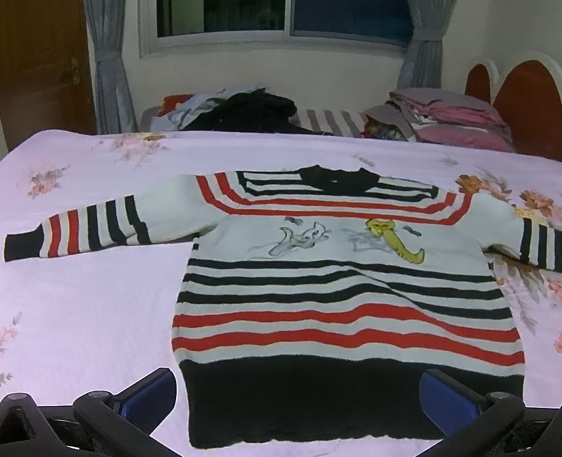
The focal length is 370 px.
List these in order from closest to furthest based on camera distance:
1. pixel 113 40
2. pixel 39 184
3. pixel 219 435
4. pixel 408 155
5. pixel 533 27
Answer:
pixel 219 435 → pixel 39 184 → pixel 408 155 → pixel 533 27 → pixel 113 40

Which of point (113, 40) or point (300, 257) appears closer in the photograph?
point (300, 257)

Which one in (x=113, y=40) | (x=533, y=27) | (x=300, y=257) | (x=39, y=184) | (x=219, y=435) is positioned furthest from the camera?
(x=113, y=40)

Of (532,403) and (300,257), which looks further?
(300,257)

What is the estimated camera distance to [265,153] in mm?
816

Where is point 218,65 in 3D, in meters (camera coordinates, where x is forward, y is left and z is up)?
(2.012, 0.370, 0.969)

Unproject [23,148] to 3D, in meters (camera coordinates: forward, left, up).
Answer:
(0.816, 0.698, 0.246)

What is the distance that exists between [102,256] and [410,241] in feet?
1.53

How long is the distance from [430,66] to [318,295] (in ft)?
6.71

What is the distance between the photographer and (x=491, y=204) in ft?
2.05

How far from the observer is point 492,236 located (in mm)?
559

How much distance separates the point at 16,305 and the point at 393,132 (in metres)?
1.47

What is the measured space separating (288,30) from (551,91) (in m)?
1.46

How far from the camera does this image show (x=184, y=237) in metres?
0.54

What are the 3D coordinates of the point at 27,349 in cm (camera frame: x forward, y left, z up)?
(34.9, 30.8, -13.0)

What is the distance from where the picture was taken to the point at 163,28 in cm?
193.0

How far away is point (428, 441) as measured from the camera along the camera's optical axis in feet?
0.91

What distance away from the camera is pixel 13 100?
6.301ft

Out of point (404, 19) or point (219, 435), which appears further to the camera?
point (404, 19)

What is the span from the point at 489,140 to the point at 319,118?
959 mm

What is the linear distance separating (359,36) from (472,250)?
1.90 m

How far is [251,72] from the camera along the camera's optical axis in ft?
6.70

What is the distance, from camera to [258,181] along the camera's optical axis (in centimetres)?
68.9
